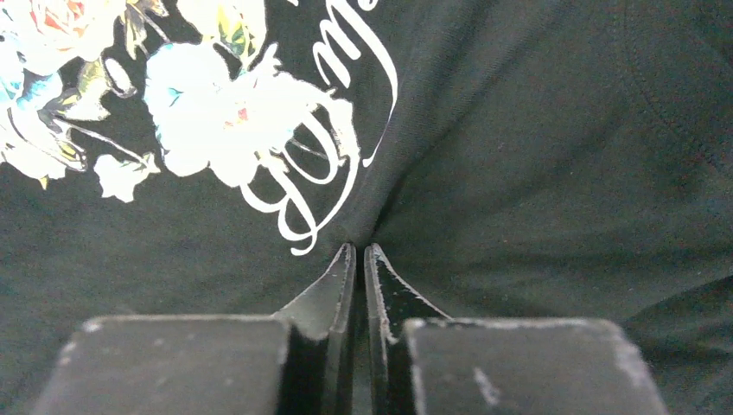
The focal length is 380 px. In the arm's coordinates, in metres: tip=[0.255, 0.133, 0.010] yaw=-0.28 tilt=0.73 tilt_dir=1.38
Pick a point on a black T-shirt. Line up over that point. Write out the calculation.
Black T-shirt: at (519, 156)
Where the gripper would land: (360, 250)
Offset right in the image ≈ 0.059 m
Offset up in the image ≈ 0.038 m
Image right, in the arm's axes = (cos(yaw), sin(yaw)) = (cos(-0.28), sin(-0.28)) = (0.961, -0.276)
Image up, in the arm's axes = (-sin(yaw), cos(yaw)) = (0.276, 0.961)
Move = offset right * image right + offset up * image up = 0.059 * (0.961, -0.276) + 0.038 * (0.276, 0.961) = (0.067, 0.020) m
New position = tip + move = (0.255, 0.133) + (0.067, 0.020) = (0.322, 0.153) m
Distance to move = sqrt(0.067^2 + 0.020^2) = 0.070 m
Lined up to begin with (within 0.02 m)? 0.070 >= 0.02, so no
